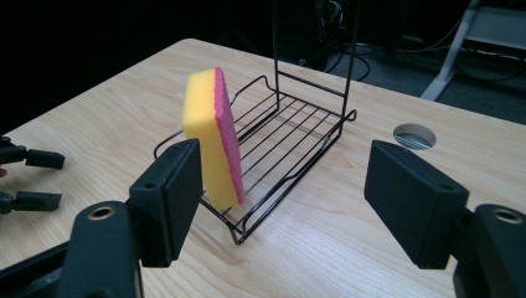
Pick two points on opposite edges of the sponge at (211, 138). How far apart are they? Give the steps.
True size ≈ 12.2 cm
Endpoints: (197, 72), (226, 207)
Size in pixels = √((226 − 197)² + (207 − 72)²) = 138 px
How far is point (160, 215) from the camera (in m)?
0.071
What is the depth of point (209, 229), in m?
0.283
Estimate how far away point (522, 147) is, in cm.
31.3
